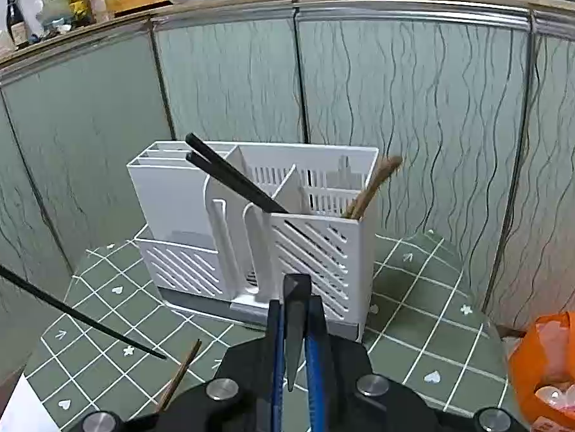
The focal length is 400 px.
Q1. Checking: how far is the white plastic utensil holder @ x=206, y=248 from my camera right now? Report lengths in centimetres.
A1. 40.9cm.

